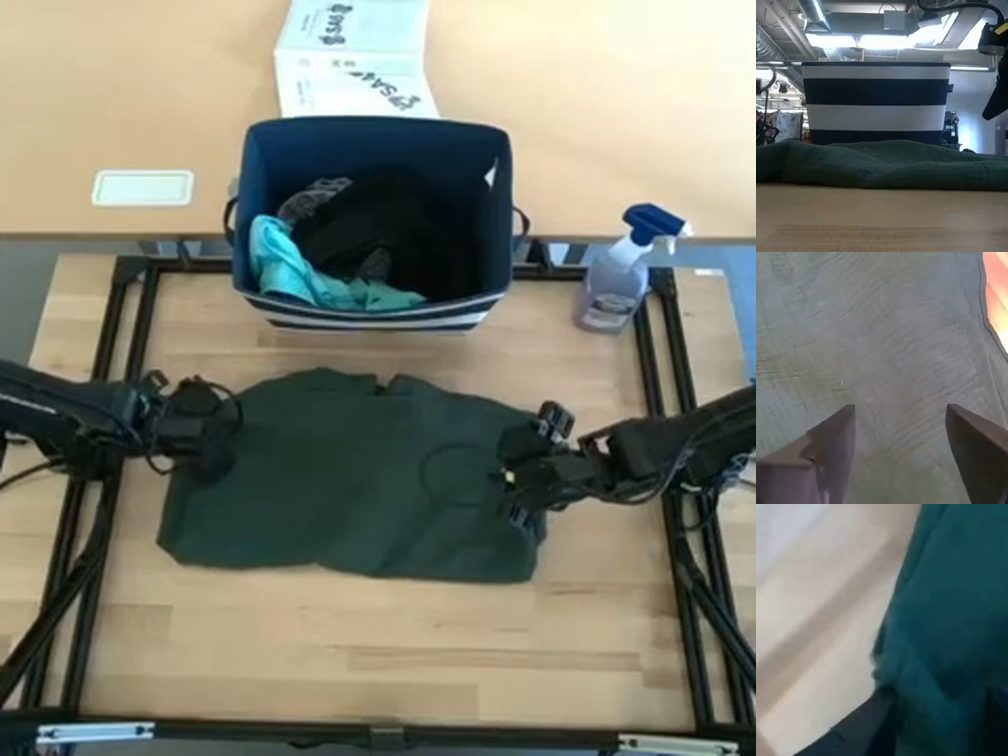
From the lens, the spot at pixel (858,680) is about 15.5 cm away.
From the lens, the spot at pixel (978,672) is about 12.9 cm away.
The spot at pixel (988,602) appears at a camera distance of 13.1 cm.
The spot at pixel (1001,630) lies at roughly 12.8 cm from the camera.
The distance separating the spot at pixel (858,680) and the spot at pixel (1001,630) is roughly 6.6 cm.
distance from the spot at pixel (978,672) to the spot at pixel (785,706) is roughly 9.1 cm
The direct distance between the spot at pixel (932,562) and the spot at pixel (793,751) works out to 10.5 cm.
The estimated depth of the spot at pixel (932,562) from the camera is 14.1 cm.
